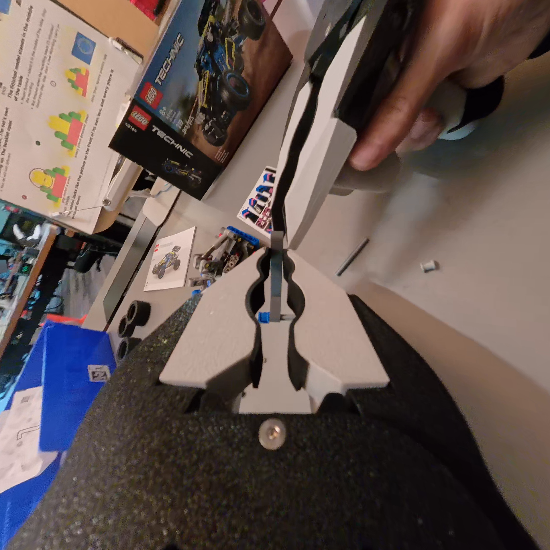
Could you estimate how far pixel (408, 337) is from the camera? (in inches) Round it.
6
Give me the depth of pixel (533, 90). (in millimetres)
151
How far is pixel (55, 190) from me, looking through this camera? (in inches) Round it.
15
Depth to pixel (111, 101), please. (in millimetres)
351
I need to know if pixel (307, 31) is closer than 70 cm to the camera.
Yes.
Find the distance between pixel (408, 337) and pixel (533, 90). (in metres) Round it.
0.18
